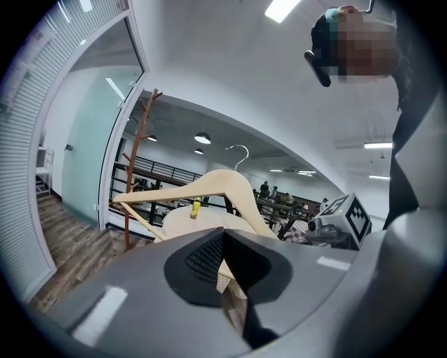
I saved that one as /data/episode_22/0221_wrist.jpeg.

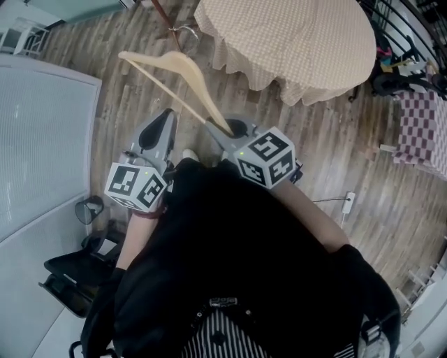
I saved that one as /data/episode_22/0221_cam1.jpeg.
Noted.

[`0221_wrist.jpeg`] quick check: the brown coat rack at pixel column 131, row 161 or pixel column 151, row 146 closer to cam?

brown coat rack at pixel column 131, row 161

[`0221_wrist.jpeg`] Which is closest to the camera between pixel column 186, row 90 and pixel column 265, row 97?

pixel column 186, row 90

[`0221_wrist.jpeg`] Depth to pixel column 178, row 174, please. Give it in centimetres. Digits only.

751

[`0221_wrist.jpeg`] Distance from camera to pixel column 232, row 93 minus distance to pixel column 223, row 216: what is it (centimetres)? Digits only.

34

